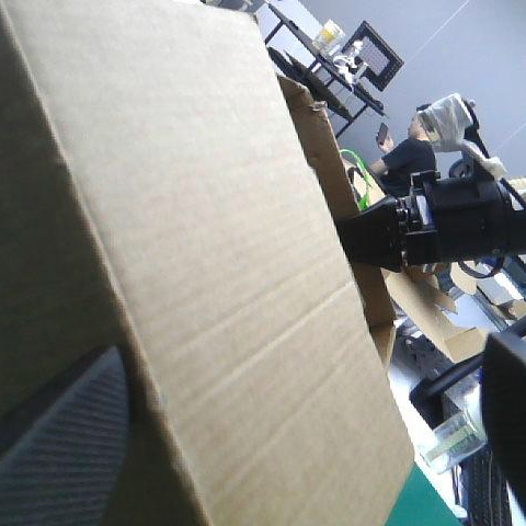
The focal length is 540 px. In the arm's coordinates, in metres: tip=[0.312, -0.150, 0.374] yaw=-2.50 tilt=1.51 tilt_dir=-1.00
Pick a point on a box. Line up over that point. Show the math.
Box: pixel (139, 208)
Where the gripper would land: (222, 447)
Gap right in the image ≈ -0.049 m
Gap up in the image ≈ 0.026 m
Image right, in the arm's axes = (cos(yaw), sin(yaw)) = (cos(-2.50), sin(-2.50)) = (-0.801, -0.598)
Image up, in the arm's axes = (-sin(yaw), cos(yaw)) = (0.598, -0.801)
Move = gap right * image right + gap up * image up = -0.049 * (-0.801, -0.598) + 0.026 * (0.598, -0.801) = (0.055, 0.008) m
New position = tip + move = (0.312, -0.150) + (0.055, 0.008) = (0.367, -0.142) m
Length of the move = sqrt(0.055^2 + 0.008^2) = 0.056 m
Lined up to begin with (within 0.02 m)? 0.056 >= 0.02, so no
